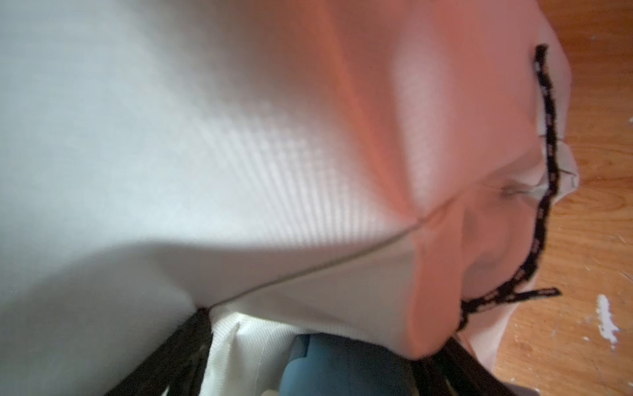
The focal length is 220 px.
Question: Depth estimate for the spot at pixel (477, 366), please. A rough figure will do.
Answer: 6cm or so.

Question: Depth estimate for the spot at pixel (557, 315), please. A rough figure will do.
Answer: 15cm or so.

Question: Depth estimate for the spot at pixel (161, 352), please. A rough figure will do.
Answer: 7cm or so.

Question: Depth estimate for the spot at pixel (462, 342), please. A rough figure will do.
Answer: 13cm or so.

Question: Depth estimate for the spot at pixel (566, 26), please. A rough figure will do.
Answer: 13cm or so.

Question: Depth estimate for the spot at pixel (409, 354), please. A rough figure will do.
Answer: 7cm or so.

